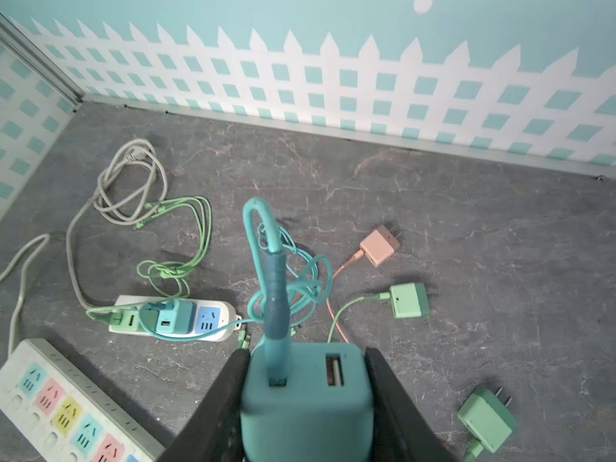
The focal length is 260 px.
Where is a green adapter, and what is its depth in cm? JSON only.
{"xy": [485, 416], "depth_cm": 29.3}
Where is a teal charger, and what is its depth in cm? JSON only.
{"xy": [305, 420], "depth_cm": 6.5}
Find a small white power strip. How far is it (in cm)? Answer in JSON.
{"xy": [64, 414], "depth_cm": 35.2}
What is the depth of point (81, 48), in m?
0.545
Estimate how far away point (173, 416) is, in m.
0.361
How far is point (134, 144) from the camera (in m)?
0.519
